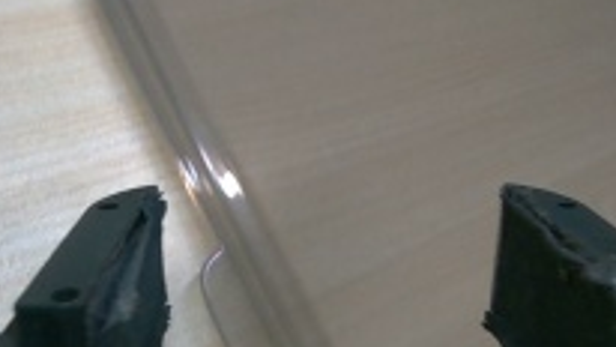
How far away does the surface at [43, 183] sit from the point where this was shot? 12.1 cm
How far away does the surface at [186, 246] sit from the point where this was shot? 13.0 cm
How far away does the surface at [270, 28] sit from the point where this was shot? 16.8 cm
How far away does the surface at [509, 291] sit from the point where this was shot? 9.7 cm
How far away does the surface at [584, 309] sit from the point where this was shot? 7.7 cm
